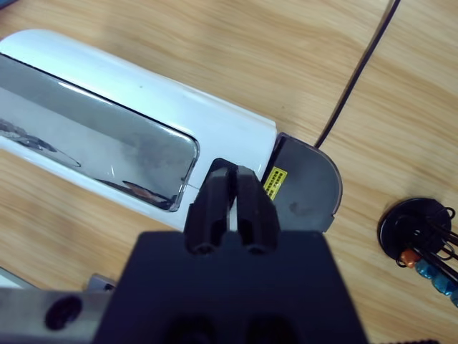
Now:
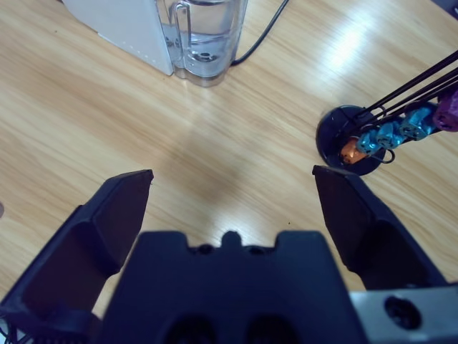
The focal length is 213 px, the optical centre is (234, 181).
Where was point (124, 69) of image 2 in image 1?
hidden
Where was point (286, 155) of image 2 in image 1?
[346, 247]
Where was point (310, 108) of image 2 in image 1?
[373, 203]
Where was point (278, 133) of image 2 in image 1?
[338, 229]
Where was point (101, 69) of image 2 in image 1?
hidden
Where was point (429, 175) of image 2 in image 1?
out of view
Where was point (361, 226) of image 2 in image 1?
on the gripper
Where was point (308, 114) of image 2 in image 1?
[370, 209]
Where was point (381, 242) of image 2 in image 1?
on the gripper
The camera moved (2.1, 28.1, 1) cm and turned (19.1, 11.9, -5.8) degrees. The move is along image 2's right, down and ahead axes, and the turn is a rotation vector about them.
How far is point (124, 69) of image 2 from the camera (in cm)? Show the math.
In image 1: hidden, so can't triangulate
Estimated depth ~ 30.6 cm
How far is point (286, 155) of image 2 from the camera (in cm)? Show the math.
In image 1: (346, 247)
Lens distortion: small
Without the rotation = (346, 247) rotated by (-19.1, -11.9, 5.8) degrees = (297, 338)
Parallax in y = 338 - 155 = 183 px
Pixels from centre = 338 - 181 = 157 px
Depth = (focal length * move down - pixels from centre * move ahead) / parallax = (213 * 28.1 - 157 * 1) / 183 = (5985.3 - 157) / 183 = 5828.3 / 183 = 31.8 cm
